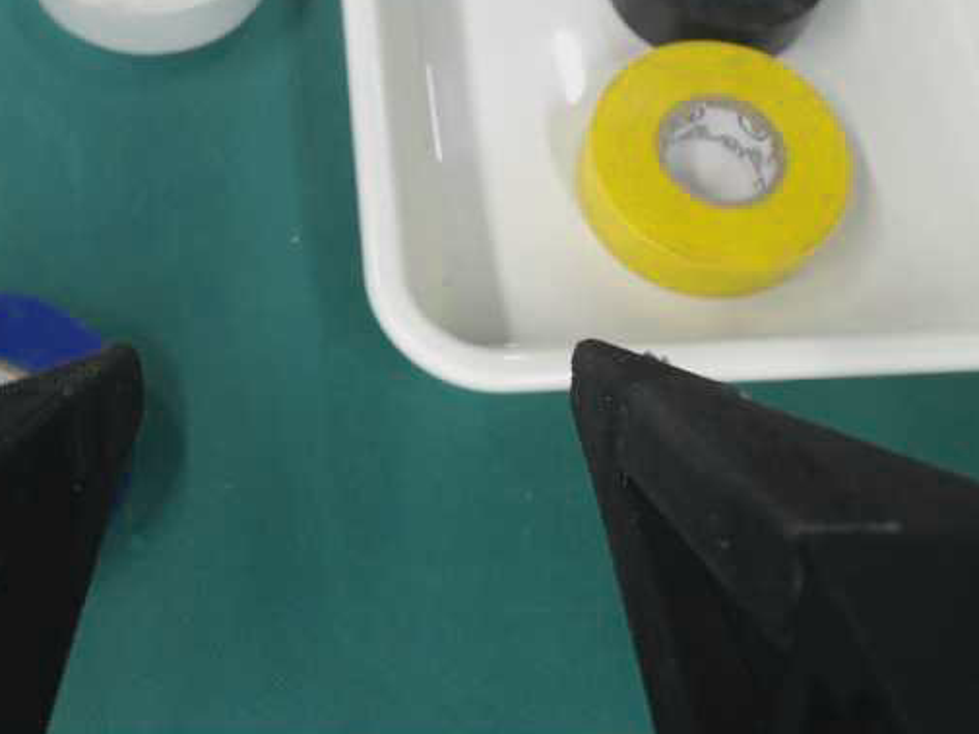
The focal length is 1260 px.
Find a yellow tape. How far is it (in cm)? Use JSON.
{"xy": [693, 244], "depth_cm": 34.0}
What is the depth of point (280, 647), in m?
0.304
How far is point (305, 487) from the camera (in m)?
0.323
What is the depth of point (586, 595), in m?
0.316
